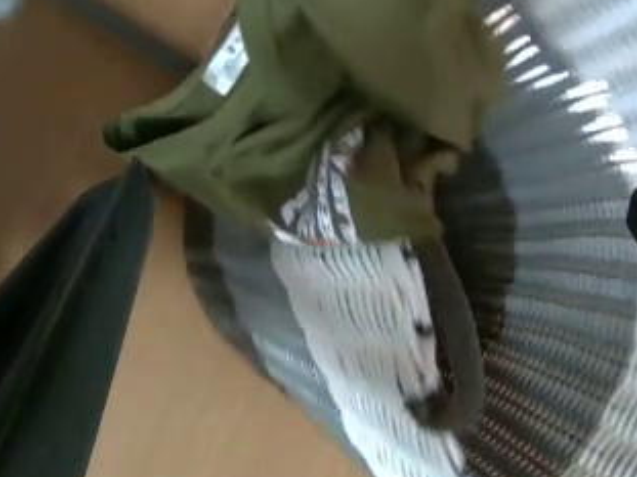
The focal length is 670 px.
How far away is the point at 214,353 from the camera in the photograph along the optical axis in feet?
2.480

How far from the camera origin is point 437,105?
11.39 inches

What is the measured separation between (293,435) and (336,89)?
1.940 feet

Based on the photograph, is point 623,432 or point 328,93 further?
point 623,432

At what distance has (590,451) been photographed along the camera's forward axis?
0.556 meters

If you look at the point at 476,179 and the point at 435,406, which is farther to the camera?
the point at 476,179

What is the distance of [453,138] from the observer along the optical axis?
0.304m

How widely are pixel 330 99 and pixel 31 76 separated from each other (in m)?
0.460

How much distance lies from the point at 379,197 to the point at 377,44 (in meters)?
0.065

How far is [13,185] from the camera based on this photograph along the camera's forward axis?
660mm

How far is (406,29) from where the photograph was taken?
0.269m

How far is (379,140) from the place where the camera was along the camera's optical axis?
295 mm

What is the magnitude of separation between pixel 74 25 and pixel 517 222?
50.3 centimetres

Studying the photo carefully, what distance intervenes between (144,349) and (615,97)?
530 millimetres

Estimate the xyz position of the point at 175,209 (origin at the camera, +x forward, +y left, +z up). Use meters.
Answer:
(0.719, 0.152, 0.031)

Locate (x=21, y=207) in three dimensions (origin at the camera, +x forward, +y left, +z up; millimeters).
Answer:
(665, 291, 31)

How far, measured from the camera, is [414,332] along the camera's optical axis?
1.101 feet

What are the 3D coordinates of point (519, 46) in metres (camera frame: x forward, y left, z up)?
(0.591, -0.183, 0.175)

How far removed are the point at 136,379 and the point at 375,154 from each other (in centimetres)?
51.7

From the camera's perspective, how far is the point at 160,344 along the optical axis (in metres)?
0.728
